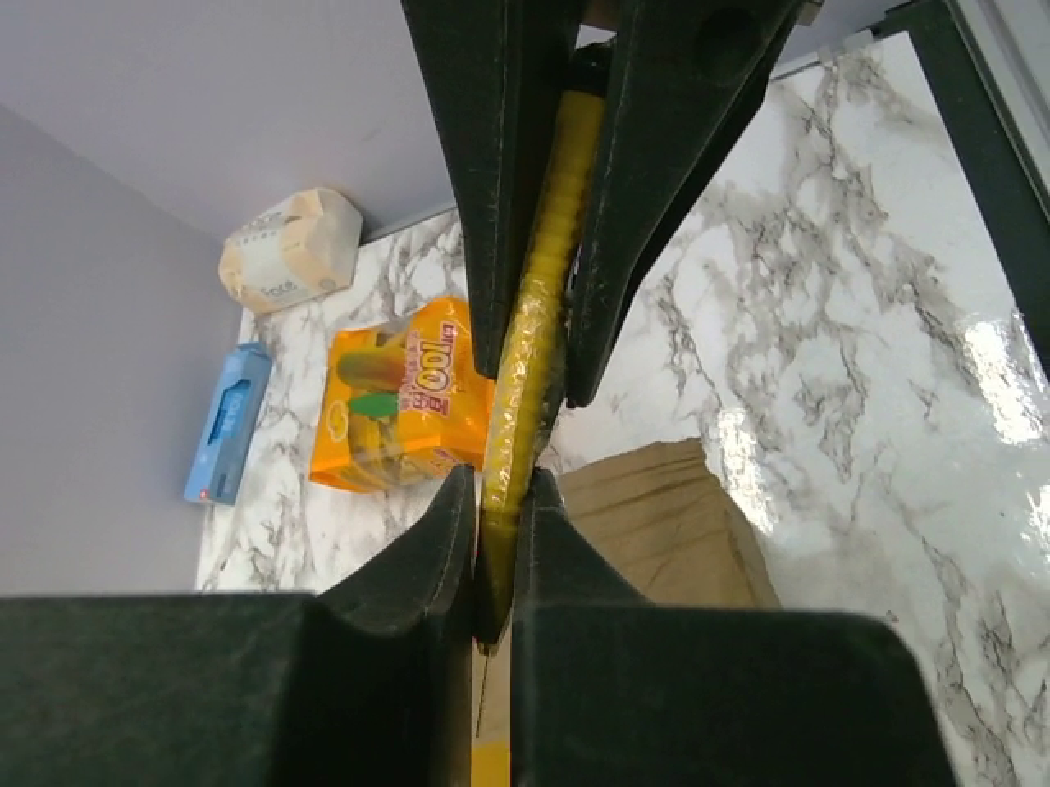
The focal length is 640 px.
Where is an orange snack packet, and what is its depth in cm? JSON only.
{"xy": [406, 405], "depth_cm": 47.3}
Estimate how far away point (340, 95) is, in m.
0.584
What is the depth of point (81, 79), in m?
0.556
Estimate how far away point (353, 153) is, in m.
0.646
